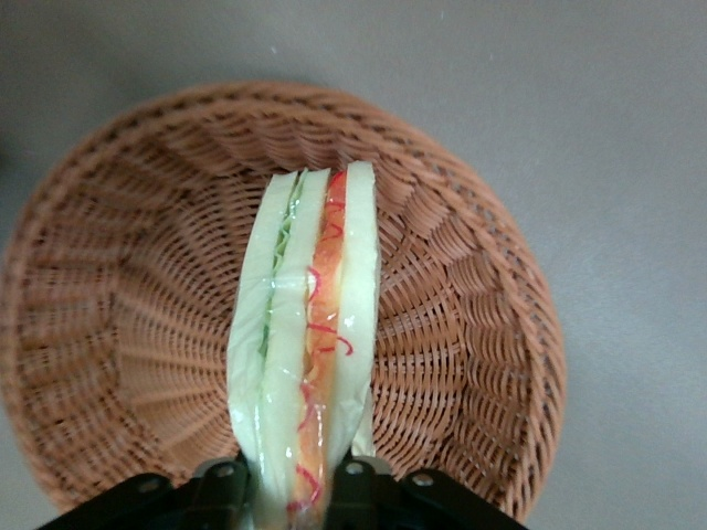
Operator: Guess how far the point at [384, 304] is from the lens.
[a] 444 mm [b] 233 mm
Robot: [b] 233 mm
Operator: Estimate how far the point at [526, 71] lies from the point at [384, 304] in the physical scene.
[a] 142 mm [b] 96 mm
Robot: [a] 142 mm
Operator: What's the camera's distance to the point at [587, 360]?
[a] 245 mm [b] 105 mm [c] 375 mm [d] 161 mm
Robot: [a] 245 mm
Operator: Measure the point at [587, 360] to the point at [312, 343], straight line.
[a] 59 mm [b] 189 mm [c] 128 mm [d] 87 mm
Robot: [b] 189 mm
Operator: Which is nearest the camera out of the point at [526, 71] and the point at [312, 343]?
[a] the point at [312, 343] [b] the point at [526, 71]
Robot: [a] the point at [312, 343]
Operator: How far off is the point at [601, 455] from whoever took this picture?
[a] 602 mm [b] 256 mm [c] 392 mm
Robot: [b] 256 mm
